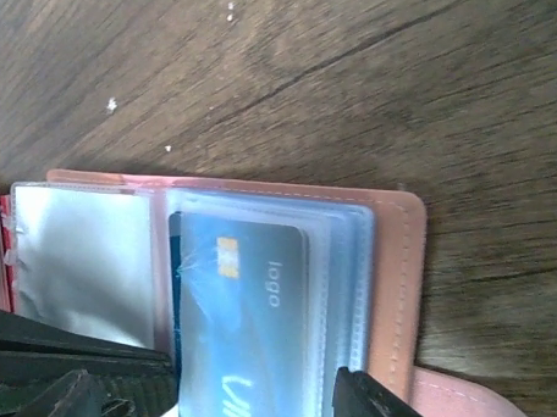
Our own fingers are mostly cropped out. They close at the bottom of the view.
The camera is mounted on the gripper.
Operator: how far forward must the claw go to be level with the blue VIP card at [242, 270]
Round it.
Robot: Approx. 0.04 m
